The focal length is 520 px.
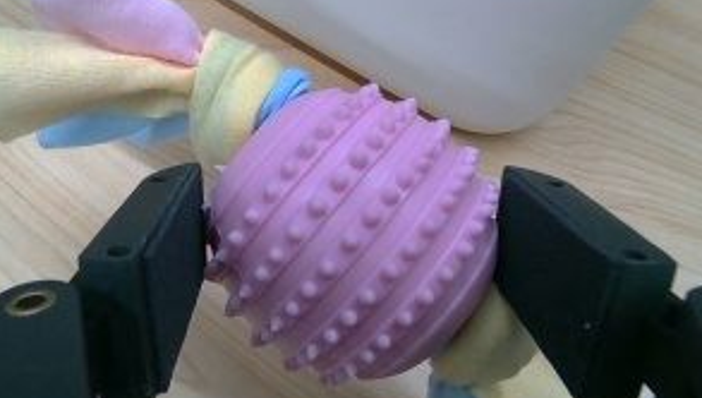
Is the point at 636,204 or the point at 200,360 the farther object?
the point at 636,204

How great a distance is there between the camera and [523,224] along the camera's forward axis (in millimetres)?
90

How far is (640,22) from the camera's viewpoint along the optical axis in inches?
9.60

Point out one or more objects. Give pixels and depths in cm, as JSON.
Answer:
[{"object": "pink knobbly ball toy", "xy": [358, 243], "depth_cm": 8.3}]

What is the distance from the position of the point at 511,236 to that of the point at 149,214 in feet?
0.20

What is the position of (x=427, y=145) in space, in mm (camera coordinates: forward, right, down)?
(91, 13, -9)

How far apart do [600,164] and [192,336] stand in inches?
6.38

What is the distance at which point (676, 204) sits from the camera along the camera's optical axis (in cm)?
20.3

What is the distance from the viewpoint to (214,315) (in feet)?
0.54

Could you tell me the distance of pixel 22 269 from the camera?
0.16m

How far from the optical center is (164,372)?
73 mm

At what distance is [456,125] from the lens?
200 millimetres

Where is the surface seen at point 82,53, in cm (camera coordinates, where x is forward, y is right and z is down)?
(9.6, -5.2, -2.8)

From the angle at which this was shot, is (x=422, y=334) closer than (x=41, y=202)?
Yes

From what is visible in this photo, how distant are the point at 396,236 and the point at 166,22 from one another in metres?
0.06

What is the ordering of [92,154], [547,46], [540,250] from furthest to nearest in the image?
[92,154], [547,46], [540,250]

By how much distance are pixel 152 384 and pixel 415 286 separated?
4.3cm

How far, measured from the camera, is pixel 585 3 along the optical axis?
0.457 feet
